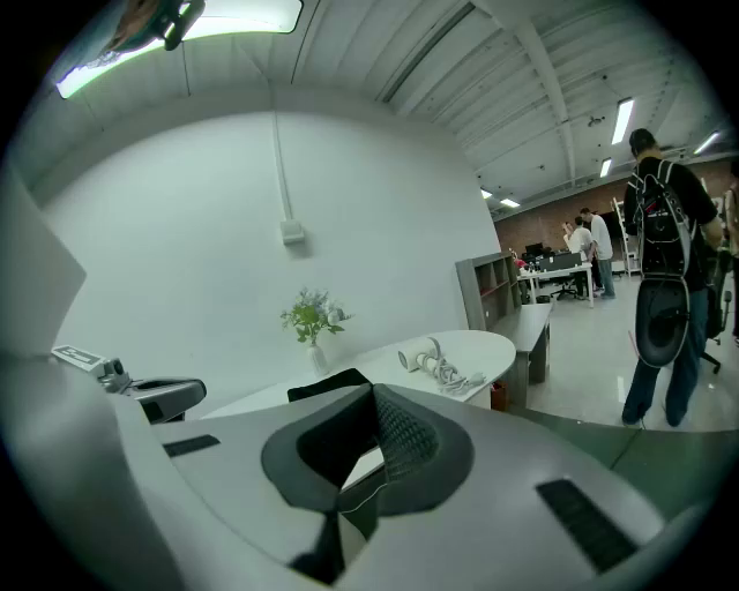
(1) What distance is the surface at (254, 372) from the camera at?
Solution: 584 millimetres
(2) Are the camera and the surface at (472, 226) separated by more than 3600 millimetres? True or false?
Solution: false
(3) what is distance between the surface at (331, 211) and the surface at (273, 155)
Solution: 440 millimetres
(4) How far back from the lens is the surface at (331, 211)?
Solution: 792 millimetres
